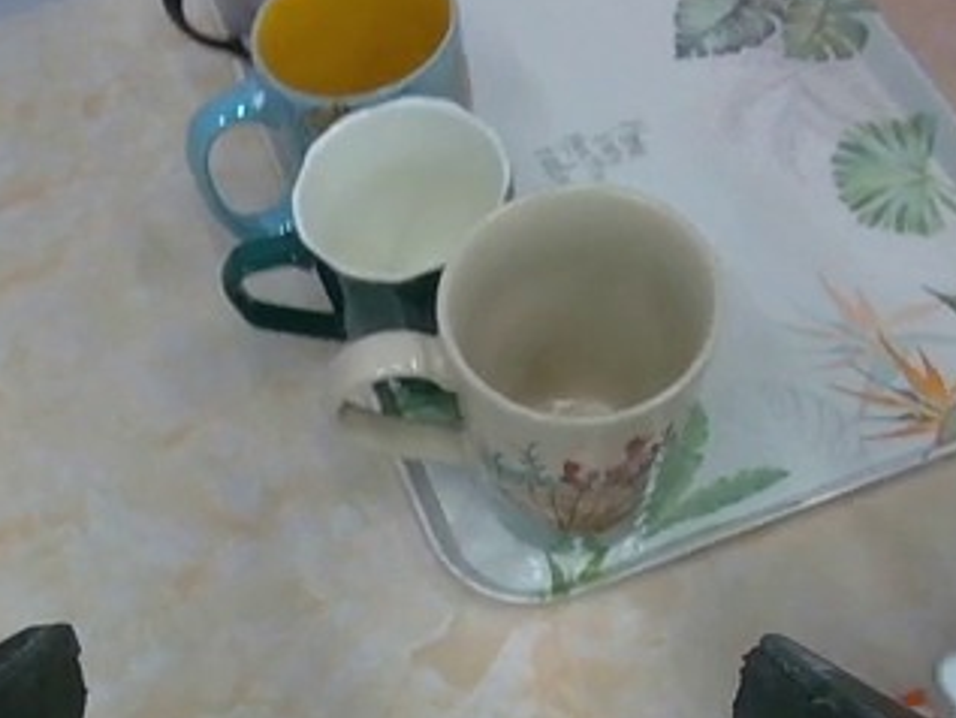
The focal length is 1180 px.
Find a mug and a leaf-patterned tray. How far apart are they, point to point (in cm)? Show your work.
Mug: at (568, 348), depth ≈ 46.6 cm
Leaf-patterned tray: at (667, 37), depth ≈ 60.7 cm
Difference across the image ≈ 19.5 cm
Depth difference = 60.7 - 46.6 = 14.1 cm
Total distance = √(difference across the image² + depth difference²) = √(19.5² + 14.1²) = 24.1 cm
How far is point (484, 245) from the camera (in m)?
0.403
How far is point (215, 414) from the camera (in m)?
0.550
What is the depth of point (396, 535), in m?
0.515
